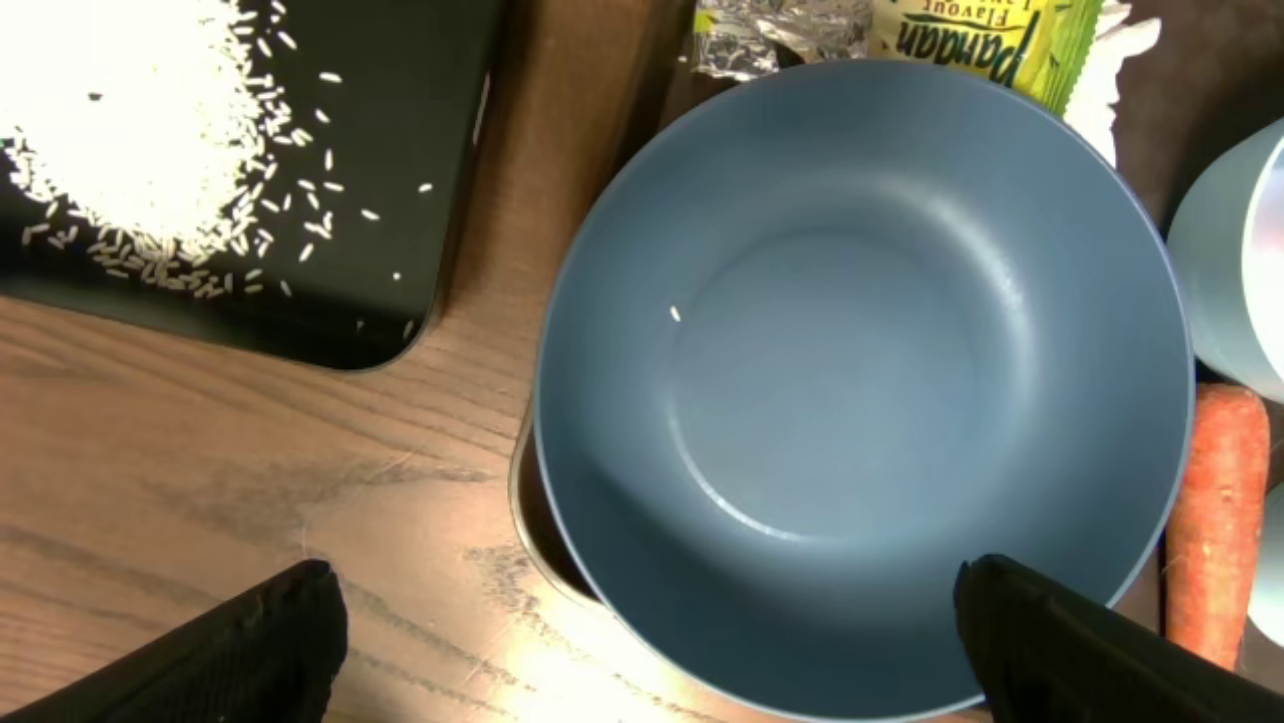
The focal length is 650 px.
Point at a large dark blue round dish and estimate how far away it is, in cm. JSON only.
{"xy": [867, 382], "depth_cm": 24.2}
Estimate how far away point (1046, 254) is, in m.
0.219
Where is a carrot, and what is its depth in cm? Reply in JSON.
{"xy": [1214, 523], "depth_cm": 22.7}
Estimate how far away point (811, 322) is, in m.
0.240
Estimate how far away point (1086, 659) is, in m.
0.066
